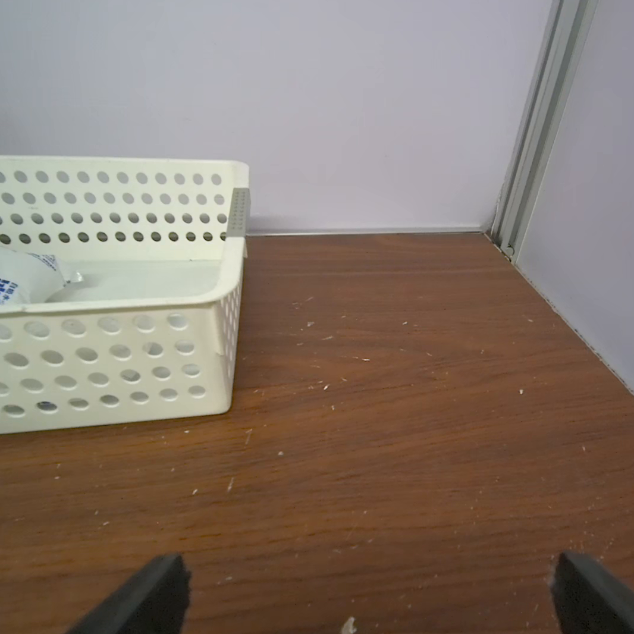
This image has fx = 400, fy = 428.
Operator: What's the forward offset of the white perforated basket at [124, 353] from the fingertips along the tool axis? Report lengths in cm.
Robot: 12.0 cm
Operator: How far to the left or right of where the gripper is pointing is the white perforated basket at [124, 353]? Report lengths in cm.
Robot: left: 12.0 cm
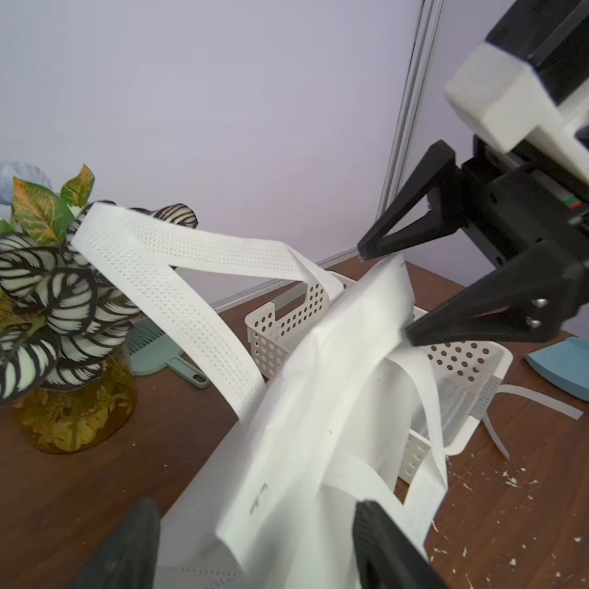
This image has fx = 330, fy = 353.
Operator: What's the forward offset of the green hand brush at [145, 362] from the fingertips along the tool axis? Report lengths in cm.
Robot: 36.6 cm
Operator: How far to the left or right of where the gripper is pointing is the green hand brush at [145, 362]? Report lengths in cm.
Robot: left: 17.0 cm
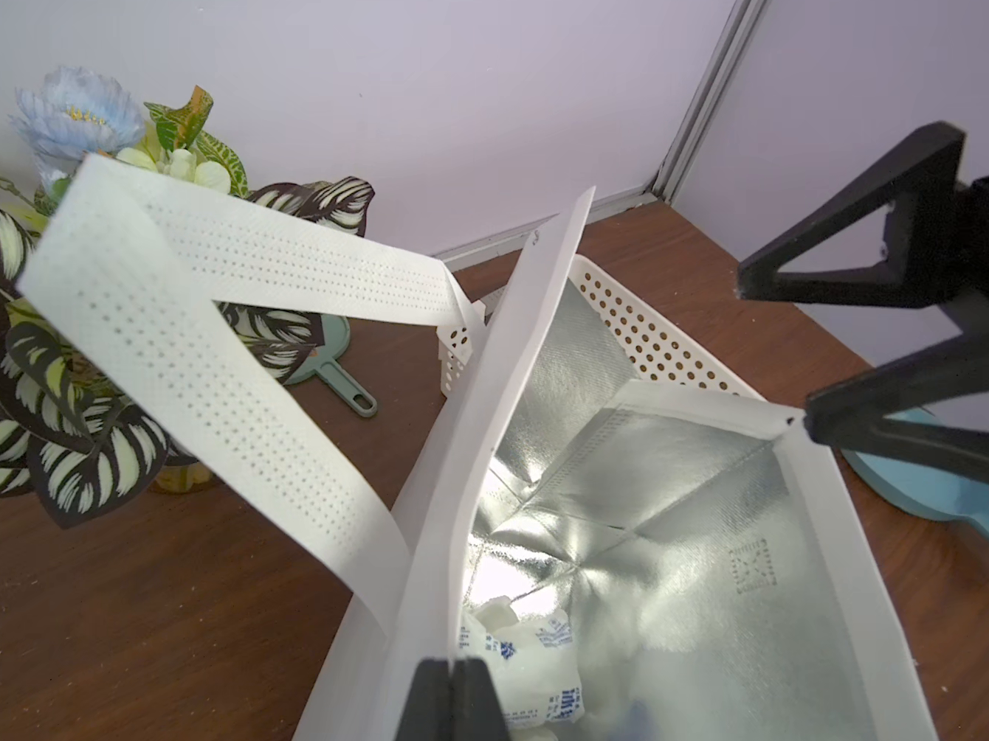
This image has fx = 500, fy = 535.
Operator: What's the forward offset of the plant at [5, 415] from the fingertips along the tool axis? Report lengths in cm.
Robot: 11.4 cm
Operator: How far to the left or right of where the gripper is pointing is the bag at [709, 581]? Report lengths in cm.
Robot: right: 13.9 cm
